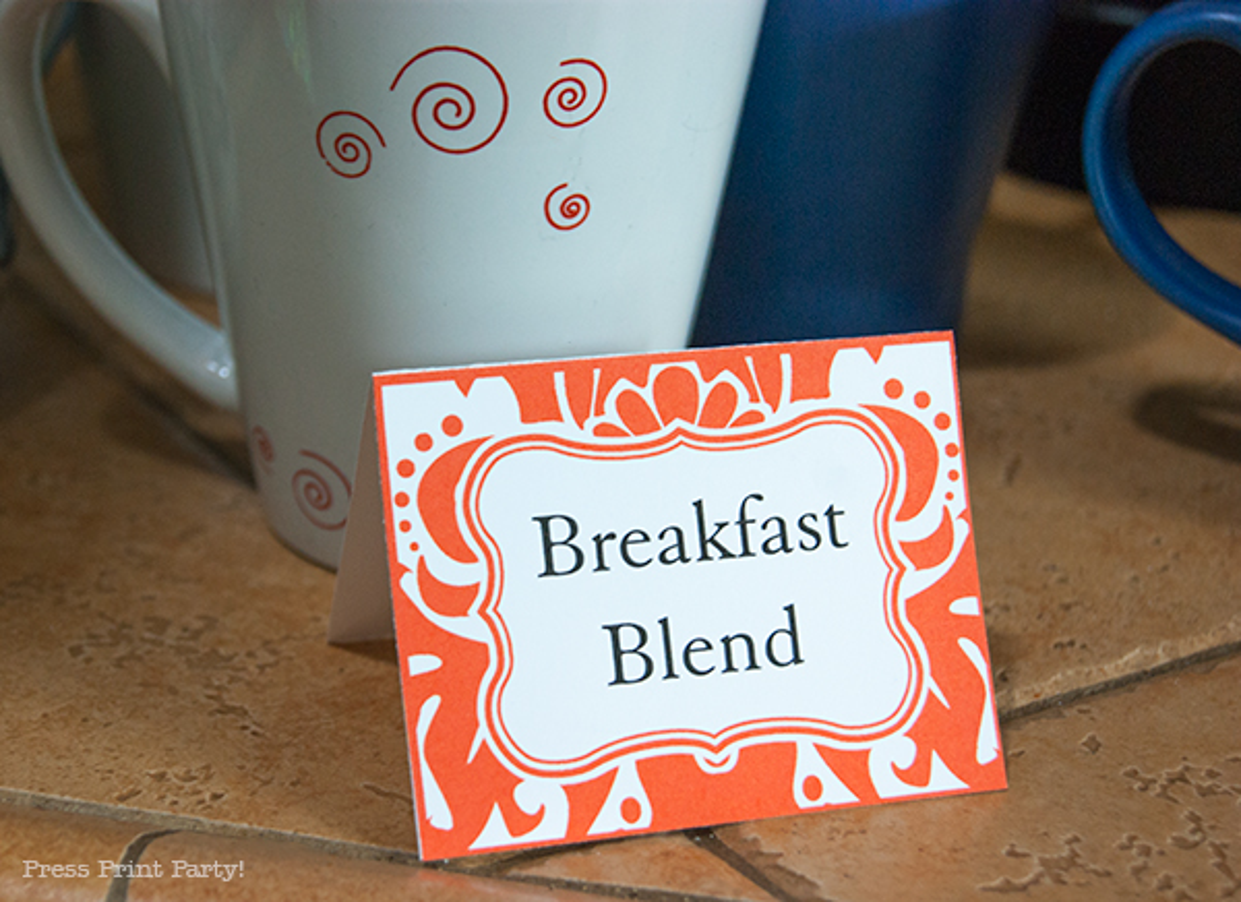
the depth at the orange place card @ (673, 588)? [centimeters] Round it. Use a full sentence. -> The orange place card @ (673, 588) lies at roughly 28 centimeters from the camera.
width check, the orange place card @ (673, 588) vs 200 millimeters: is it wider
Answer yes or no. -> no
